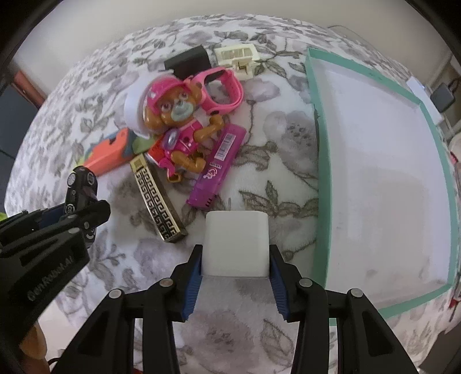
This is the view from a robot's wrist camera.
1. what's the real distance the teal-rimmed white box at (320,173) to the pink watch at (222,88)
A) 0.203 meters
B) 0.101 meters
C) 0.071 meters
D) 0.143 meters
D)
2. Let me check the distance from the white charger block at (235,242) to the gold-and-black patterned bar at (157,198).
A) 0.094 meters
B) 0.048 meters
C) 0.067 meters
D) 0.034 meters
C)
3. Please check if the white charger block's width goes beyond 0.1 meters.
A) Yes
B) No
B)
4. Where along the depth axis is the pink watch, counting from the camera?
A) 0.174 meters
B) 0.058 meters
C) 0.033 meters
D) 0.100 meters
A)
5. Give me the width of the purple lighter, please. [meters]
0.019 meters
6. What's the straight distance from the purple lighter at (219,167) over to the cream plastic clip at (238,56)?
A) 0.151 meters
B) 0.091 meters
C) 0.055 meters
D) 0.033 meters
A)
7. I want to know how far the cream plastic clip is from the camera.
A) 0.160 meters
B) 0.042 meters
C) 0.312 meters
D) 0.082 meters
A)
